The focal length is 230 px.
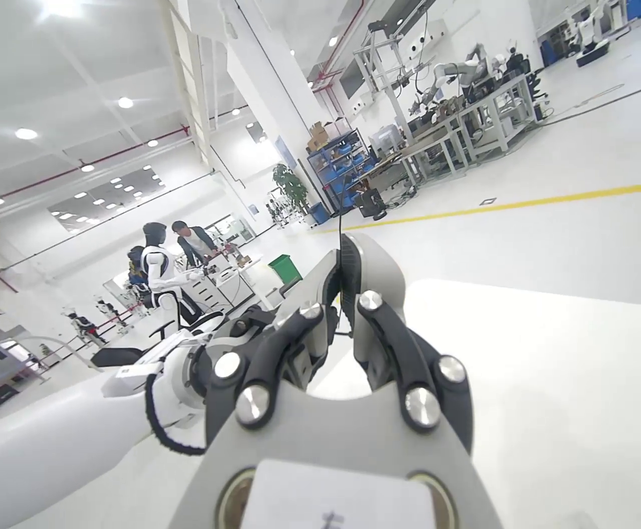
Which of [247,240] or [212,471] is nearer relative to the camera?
[212,471]

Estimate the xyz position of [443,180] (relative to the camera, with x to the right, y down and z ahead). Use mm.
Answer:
(1662, -1078, 3561)

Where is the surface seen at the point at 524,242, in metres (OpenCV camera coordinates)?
(1.229, -0.031, 1.483)

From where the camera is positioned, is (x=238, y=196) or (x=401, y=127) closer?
(x=401, y=127)

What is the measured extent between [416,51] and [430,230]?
3.600m

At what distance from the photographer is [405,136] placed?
12.618 ft

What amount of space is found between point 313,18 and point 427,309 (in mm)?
6419

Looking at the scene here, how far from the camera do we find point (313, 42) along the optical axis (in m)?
5.227

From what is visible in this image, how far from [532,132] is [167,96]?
6.798 metres

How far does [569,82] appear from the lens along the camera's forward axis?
13.069ft

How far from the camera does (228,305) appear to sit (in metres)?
3.252

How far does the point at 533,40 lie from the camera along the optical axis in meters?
4.316

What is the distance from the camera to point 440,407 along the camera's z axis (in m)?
0.060

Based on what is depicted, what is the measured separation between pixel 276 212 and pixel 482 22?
6123 mm

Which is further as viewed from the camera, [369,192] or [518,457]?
[369,192]

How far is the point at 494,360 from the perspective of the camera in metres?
0.311

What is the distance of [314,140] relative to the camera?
14.063ft

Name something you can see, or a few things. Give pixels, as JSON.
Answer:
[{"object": "thin black zip tie", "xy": [340, 226]}]
